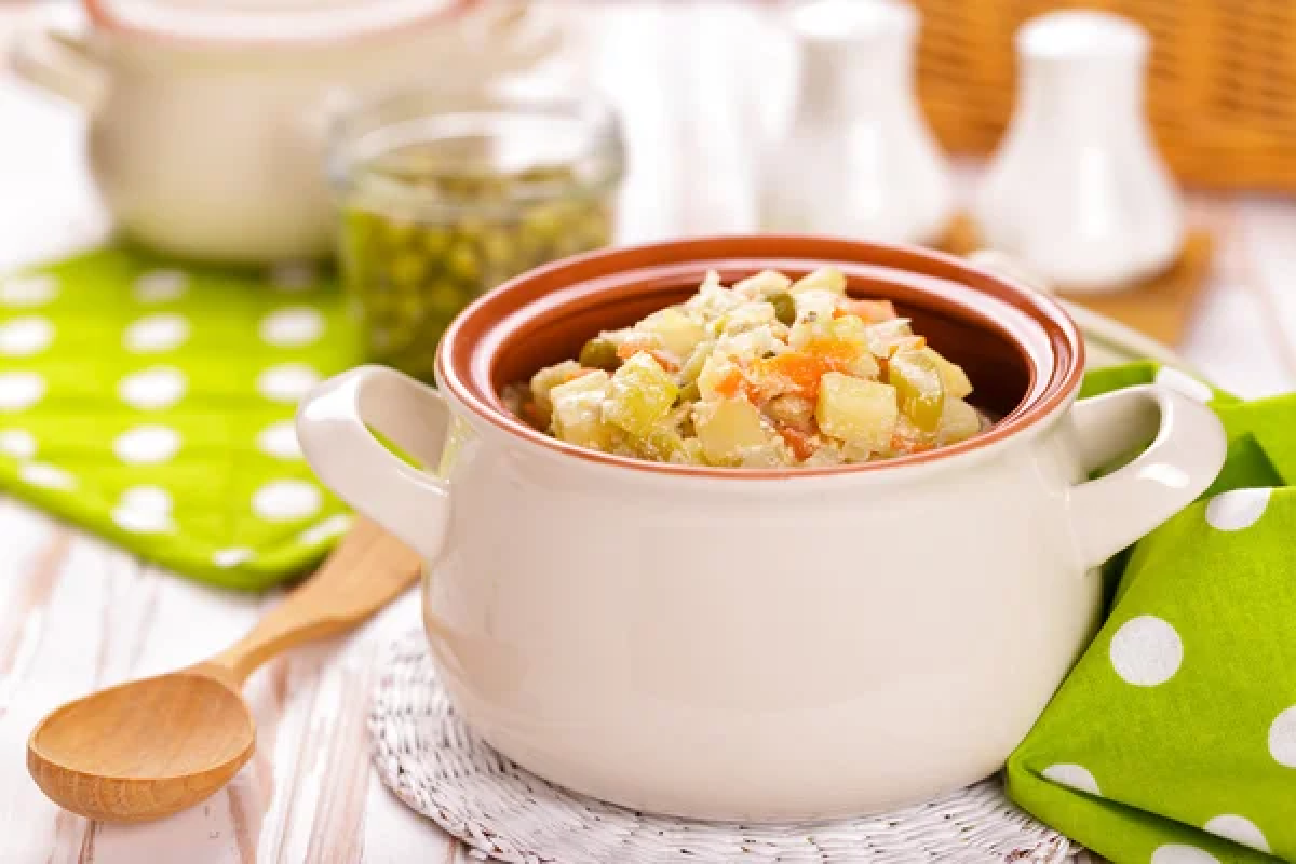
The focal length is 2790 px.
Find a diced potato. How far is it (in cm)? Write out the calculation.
Location: (638, 396)
Endpoints: (623, 428), (655, 361)
Apparent span = sqrt((655 - 623)^2 + (428 - 361)^2) = 74 px
Actual span: about 1.6 cm
Depth = focal length * actual span / apparent span = 2790 * 1.6 / 74 = 60.3 cm
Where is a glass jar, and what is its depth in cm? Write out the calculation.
Location: (463, 204)
Endpoints: (344, 279), (610, 111)
Apparent span = sqrt((610 - 344)^2 + (279 - 111)^2) = 315 px
Actual span: about 9.2 cm
Depth = focal length * actual span / apparent span = 2790 * 9.2 / 315 = 81.5 cm
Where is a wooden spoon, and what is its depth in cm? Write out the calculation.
Location: (201, 700)
Endpoints: (59, 804), (413, 554)
Apparent span = sqrt((413 - 59)^2 + (804 - 554)^2) = 433 px
Actual span: about 9.6 cm
Depth = focal length * actual span / apparent span = 2790 * 9.6 / 433 = 61.9 cm
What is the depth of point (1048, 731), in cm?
58.6
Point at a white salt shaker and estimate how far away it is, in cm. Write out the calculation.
Location: (1081, 160)
Endpoints: (1072, 11), (1091, 292)
Apparent span = sqrt((1091 - 1072)^2 + (292 - 11)^2) = 282 px
Actual span: about 8.6 cm
Depth = focal length * actual span / apparent span = 2790 * 8.6 / 282 = 85.1 cm
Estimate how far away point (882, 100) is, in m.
0.869
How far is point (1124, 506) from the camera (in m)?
0.584
